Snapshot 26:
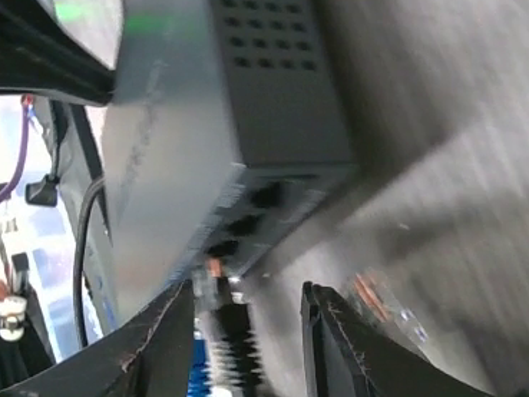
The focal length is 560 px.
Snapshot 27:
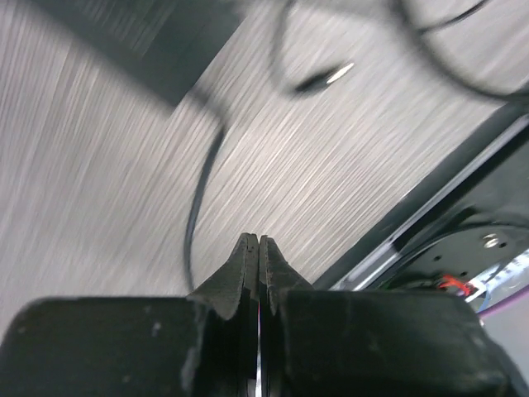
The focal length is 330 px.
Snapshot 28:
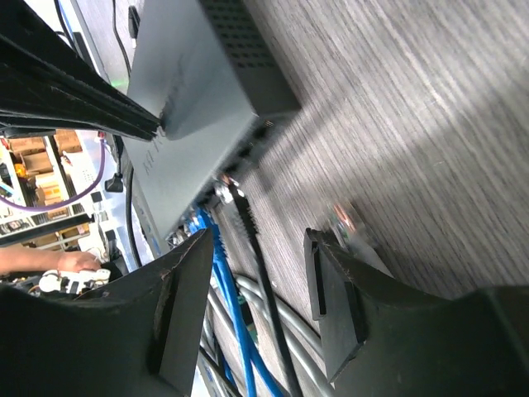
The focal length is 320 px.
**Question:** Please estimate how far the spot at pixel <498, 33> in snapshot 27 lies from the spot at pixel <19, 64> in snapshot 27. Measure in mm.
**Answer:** About 262 mm.

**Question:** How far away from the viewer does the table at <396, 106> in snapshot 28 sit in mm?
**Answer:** Roughly 100 mm from the viewpoint.

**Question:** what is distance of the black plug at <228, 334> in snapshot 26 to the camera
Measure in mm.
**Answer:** I'd say 157 mm.

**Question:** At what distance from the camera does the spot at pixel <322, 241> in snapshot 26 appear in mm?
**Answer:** 168 mm.

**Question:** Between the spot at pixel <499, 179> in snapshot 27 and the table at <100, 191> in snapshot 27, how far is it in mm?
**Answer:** My estimate is 288 mm.

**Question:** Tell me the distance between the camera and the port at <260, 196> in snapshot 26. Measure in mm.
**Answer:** Its depth is about 131 mm.

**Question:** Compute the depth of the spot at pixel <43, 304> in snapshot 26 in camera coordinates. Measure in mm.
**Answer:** Roughly 784 mm from the viewpoint.

